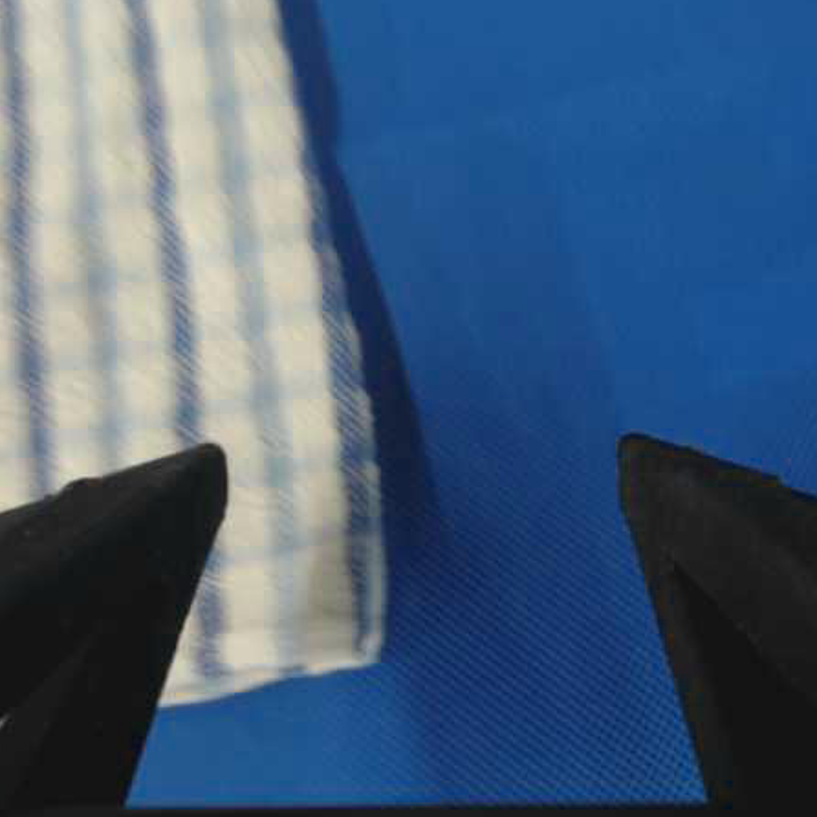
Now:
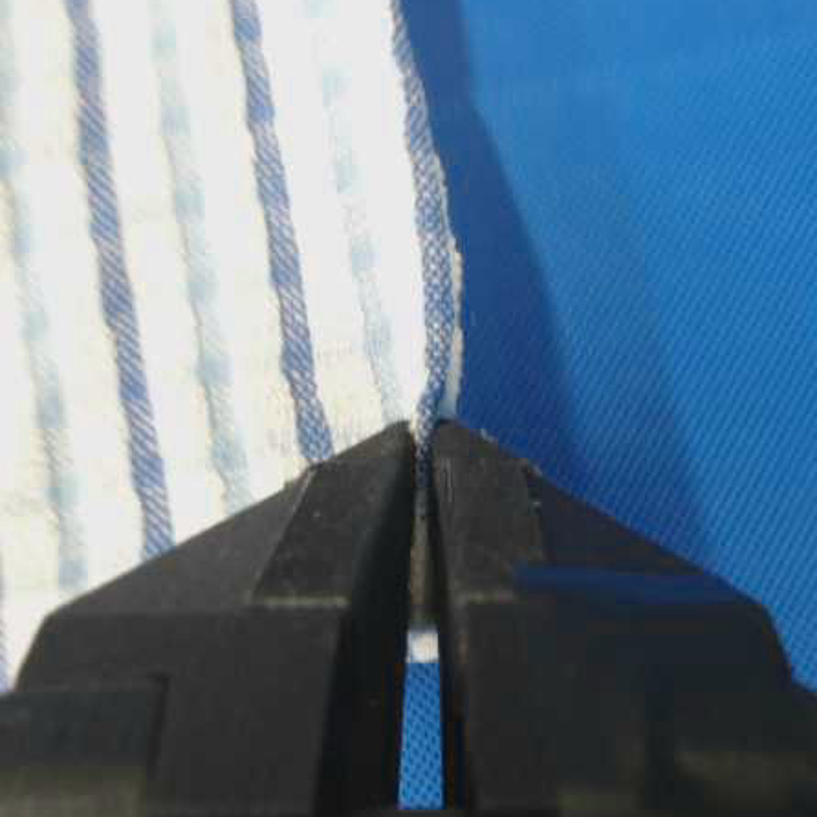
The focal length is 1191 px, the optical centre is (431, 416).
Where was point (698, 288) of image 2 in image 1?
[589, 298]
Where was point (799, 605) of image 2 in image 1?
hidden
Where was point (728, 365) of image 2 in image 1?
[617, 367]
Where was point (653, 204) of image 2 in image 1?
[546, 223]
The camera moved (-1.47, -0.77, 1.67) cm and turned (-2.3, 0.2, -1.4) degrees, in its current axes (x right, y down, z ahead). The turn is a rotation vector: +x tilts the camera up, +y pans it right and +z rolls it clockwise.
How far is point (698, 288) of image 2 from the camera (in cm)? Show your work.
Match in image 1: (589, 298)
Lens distortion: small
Corrected for the turn = (589, 298) rotated by (2.3, -0.2, 1.4) degrees = (589, 253)
Parallax in x = 589 - 698 = -109 px
Pixels from centre = 589 - 431 = 158 px
Depth = (focal length * move right - pixels from centre * move ahead) / parallax = (1191 * (-1.47) - 158 * 1.67) / (-109) = (-1750.77 - 263.86) / (-109) = -2014.63 / (-109) = 18.5 cm
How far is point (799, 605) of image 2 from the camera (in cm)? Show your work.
Match in image 1: hidden, so can't triangulate
Depth ~ 17.4 cm
